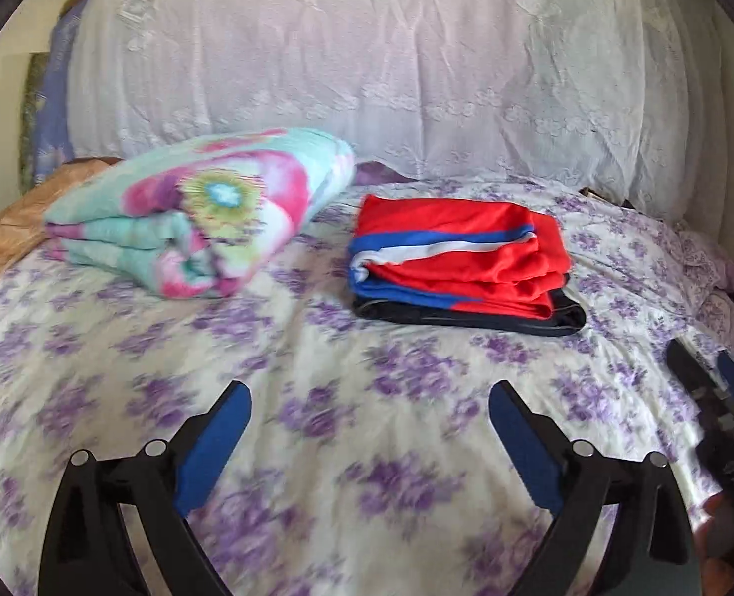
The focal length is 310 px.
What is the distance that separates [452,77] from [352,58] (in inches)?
7.56

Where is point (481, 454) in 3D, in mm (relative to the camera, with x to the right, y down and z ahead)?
(72, 99, 165)

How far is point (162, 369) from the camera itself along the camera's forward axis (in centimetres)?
17.2

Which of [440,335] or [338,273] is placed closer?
[440,335]

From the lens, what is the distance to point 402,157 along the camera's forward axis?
561 millimetres

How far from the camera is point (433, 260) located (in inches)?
11.23

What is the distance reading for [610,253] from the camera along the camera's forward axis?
1.344 feet

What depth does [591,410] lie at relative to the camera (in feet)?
0.625

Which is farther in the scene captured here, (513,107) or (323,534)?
(513,107)

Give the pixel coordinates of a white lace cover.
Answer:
[421,74]

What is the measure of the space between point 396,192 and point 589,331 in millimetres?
394

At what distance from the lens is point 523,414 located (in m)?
0.082

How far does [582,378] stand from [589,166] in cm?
45.6

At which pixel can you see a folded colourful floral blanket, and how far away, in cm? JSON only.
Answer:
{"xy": [207, 228], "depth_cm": 22.5}

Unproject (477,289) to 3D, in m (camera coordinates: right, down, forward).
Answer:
(0.100, -0.008, 0.266)

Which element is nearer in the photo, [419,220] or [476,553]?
[476,553]

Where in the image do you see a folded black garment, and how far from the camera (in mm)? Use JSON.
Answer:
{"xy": [561, 320], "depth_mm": 280}

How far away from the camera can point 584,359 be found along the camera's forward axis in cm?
24.6

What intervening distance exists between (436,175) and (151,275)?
51.2 centimetres

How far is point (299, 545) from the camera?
11.0 centimetres
